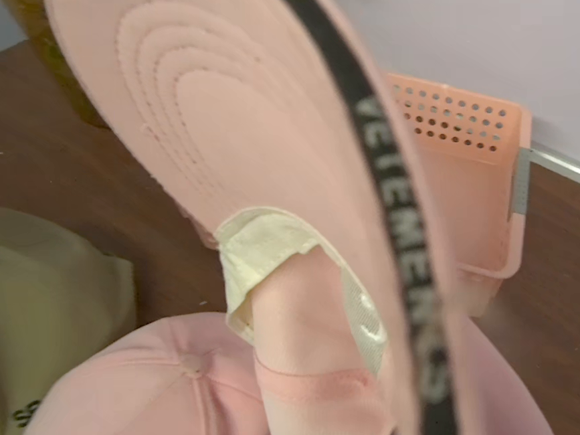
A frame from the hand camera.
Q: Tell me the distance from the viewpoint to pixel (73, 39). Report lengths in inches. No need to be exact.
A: 5 in from the camera.
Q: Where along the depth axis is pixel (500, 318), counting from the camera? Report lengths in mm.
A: Pixel (500, 318) sits about 390 mm away.
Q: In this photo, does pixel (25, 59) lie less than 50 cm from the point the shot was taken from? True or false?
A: false
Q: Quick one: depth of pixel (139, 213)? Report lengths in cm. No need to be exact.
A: Its depth is about 52 cm.
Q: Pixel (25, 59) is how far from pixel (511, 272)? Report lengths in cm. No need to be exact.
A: Somewhere around 68 cm.
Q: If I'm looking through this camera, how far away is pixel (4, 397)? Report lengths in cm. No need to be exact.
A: It's about 37 cm away.
